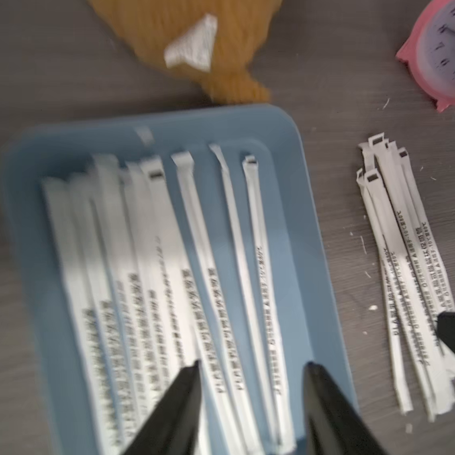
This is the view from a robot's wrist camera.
Input: lateral/vertical alignment correction for the box at (29,247)
Answer in mm. Answer in a sentence.
Output: Translate 128 mm left and 8 mm up.
Input: How far ahead of the fingertips is the box at (29,247), measured along the gripper's pointing direction? Answer in mm. Tell me briefly.
Output: 76 mm more.
